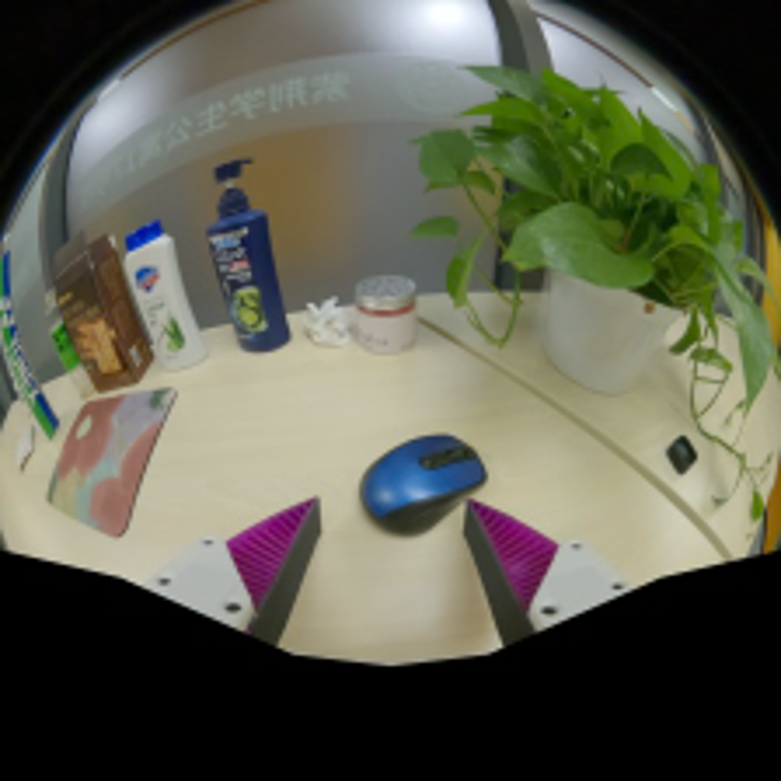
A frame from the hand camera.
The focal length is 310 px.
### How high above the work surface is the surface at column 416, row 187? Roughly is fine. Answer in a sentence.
It's 6 inches up.

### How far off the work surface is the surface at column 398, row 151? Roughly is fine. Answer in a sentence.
Its height is 9 inches.

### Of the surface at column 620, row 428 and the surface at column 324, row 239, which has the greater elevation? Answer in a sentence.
It's the surface at column 324, row 239.

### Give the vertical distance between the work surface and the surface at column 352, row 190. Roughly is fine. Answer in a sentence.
Its height is 6 inches.

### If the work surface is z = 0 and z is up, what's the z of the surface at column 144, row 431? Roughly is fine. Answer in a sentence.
It's 0 inches up.

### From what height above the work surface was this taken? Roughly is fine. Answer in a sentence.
The camera is at 8 inches.

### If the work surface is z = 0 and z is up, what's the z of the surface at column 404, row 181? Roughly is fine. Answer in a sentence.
It's 7 inches up.

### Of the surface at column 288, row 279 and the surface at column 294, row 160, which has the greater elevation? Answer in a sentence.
It's the surface at column 294, row 160.

